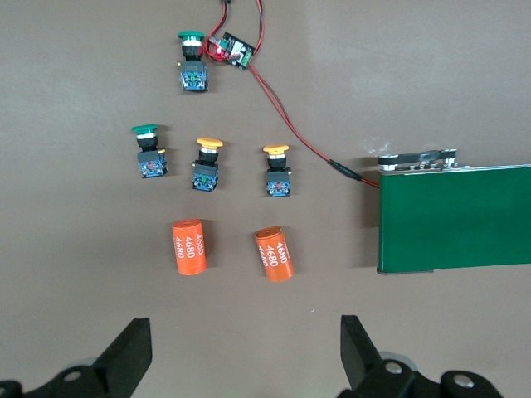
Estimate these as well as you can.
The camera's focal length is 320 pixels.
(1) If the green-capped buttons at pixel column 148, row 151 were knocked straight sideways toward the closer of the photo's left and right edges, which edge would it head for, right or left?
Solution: Left.
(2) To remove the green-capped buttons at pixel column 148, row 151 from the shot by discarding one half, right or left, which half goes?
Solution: Left.
